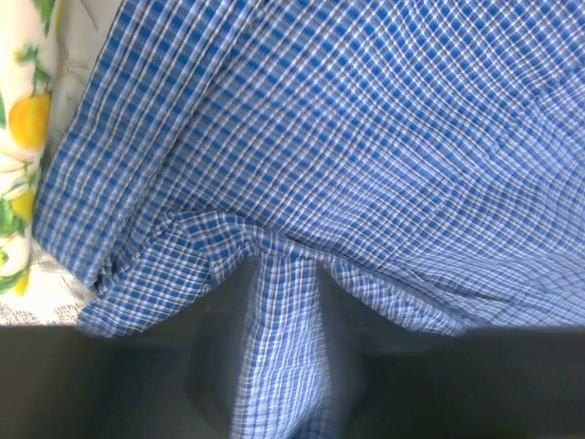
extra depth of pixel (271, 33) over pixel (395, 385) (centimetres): 10.0
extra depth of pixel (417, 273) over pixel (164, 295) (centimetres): 3.7
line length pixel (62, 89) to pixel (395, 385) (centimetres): 17.2
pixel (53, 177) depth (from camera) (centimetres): 16.1
